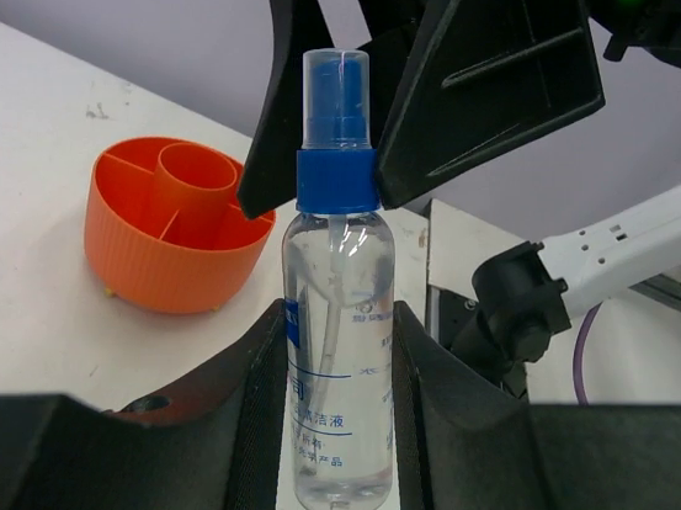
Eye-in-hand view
Along the viewing axis, the point at <389, 47> lies beyond the point at <356, 110> by 2.9 inches.
Along the viewing axis, the point at <86, 89> lies beyond the point at <488, 366> by 5.6 inches.
Along the viewing axis, the point at <118, 59> lies beyond the point at <552, 380> by 4.5 inches.
The scene depth at the point at <257, 37> is 24.6 inches.
